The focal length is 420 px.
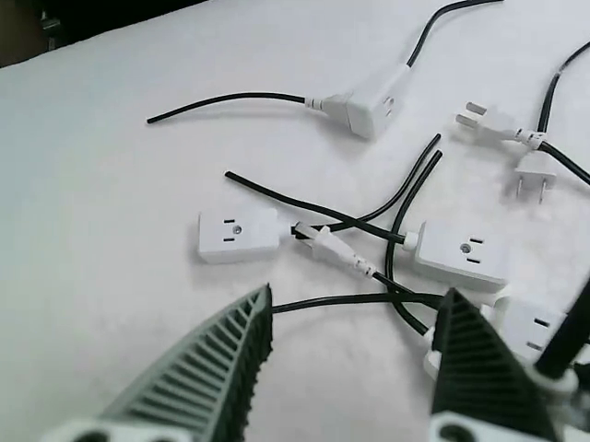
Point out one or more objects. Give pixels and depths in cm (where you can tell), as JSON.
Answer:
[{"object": "white rectangular outlet socket", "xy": [235, 236], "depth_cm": 24.6}, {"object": "thin black cable", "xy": [349, 298]}, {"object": "white corded socket", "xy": [377, 98], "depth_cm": 26.3}]

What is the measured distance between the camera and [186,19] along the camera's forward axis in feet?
1.239

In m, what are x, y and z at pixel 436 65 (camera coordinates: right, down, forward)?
(0.103, -0.115, 0.308)

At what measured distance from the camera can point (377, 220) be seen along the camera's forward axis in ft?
0.849

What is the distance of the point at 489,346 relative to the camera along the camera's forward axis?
8.9 centimetres

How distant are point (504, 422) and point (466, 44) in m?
0.306

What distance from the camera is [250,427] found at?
217mm

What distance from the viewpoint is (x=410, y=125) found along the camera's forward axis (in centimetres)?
28.8

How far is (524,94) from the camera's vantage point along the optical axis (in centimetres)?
28.5

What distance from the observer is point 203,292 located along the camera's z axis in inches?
10.03

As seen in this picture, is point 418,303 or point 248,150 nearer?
point 418,303

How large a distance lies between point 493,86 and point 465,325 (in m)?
0.248

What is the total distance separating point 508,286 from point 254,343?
0.585ft

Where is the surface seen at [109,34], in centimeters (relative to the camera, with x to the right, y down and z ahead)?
(-17.2, -17.3, 38.5)

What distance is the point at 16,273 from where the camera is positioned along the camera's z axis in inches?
11.10

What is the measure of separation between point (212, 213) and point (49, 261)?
4.82 inches

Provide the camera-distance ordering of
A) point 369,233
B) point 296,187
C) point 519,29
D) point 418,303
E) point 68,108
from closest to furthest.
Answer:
point 418,303 → point 369,233 → point 296,187 → point 519,29 → point 68,108

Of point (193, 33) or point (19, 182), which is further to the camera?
point (193, 33)
